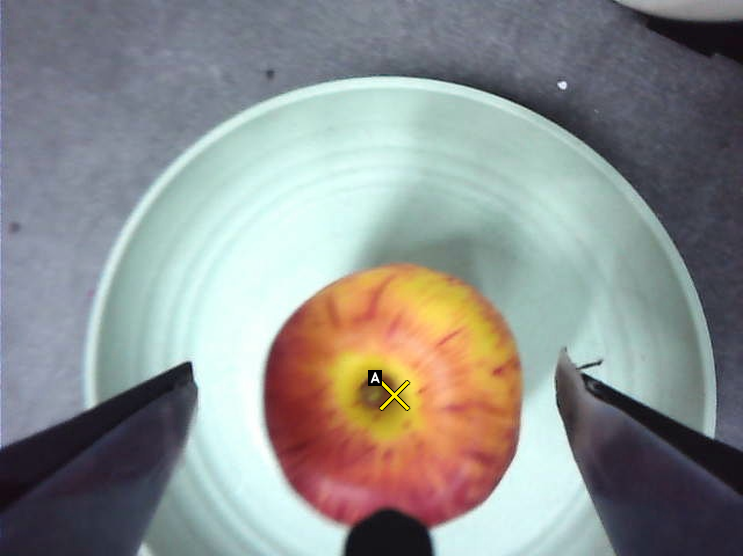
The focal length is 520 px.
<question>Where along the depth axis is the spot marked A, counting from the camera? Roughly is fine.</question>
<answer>~12 centimetres.</answer>
